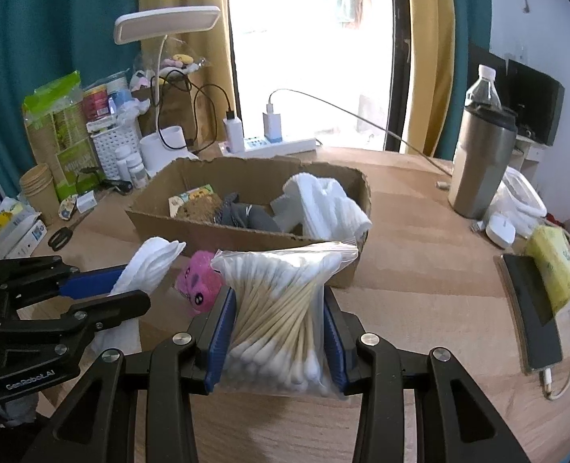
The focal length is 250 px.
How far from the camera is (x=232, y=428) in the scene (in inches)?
5.52

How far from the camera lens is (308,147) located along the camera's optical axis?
474 mm

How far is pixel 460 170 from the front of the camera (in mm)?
283

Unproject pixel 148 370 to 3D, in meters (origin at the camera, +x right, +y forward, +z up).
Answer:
(-0.045, 0.064, -0.047)

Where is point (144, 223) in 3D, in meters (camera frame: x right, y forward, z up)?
(-0.156, 0.244, 0.009)

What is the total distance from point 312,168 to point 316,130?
77.75 inches

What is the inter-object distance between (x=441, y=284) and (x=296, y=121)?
2.079 m

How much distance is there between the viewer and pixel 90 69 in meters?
0.402

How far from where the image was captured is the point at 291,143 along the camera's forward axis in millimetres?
457

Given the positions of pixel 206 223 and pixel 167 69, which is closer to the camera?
pixel 206 223

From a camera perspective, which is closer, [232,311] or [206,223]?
[232,311]

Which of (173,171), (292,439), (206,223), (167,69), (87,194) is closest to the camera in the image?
(292,439)

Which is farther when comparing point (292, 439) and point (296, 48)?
point (296, 48)

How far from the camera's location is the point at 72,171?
353 mm

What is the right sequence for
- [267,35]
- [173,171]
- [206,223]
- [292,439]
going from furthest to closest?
[267,35]
[173,171]
[206,223]
[292,439]

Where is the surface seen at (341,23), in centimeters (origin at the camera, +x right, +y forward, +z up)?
(38.9, 115.4, 134.3)

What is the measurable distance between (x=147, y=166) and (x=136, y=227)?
0.222 m

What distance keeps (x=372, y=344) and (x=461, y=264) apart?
0.246 metres

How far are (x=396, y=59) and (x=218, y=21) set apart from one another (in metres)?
0.888

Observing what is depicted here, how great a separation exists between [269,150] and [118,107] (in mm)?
324

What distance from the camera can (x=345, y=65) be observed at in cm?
139.7

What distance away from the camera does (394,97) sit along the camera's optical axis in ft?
3.337

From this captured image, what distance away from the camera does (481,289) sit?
0.211 m
